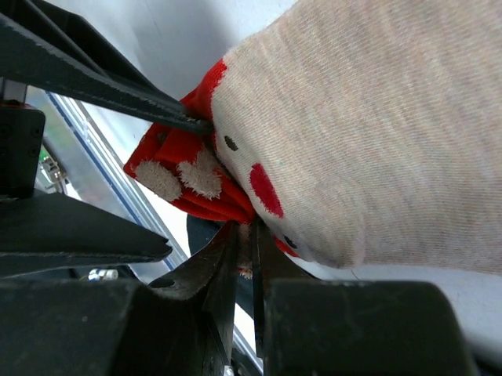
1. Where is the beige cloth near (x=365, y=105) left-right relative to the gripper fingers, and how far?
3.0 cm to the right
